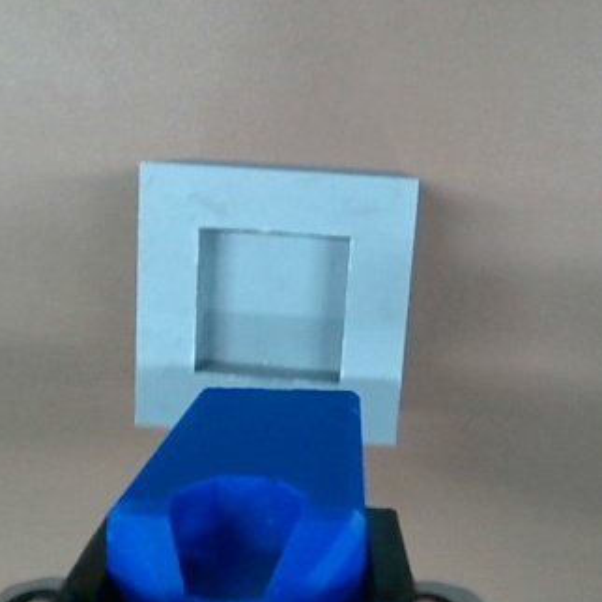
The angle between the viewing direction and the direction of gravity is 13°.
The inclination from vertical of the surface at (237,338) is 83°.
